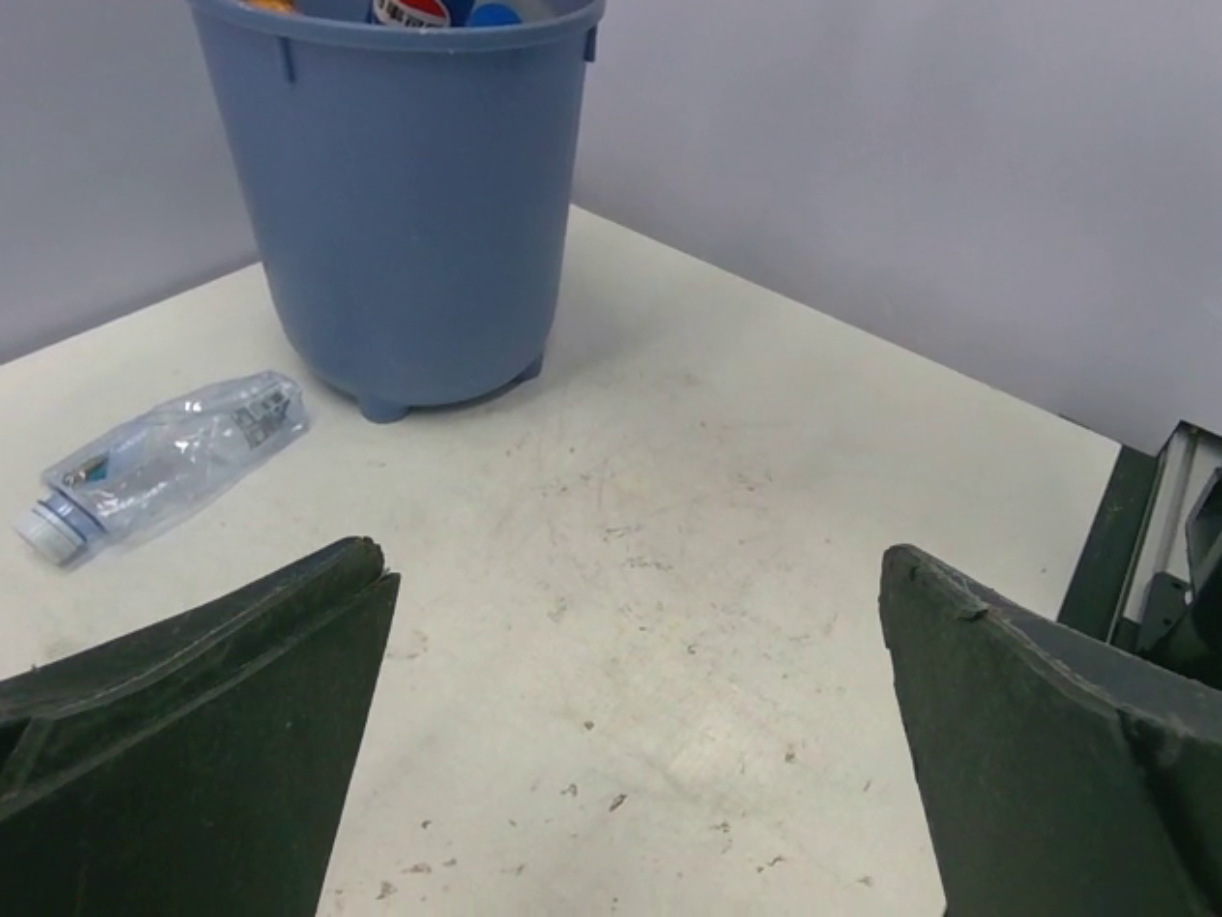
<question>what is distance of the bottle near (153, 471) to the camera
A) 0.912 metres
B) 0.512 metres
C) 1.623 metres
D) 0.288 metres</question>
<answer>B</answer>
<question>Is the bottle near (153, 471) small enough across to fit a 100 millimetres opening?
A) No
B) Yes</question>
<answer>B</answer>
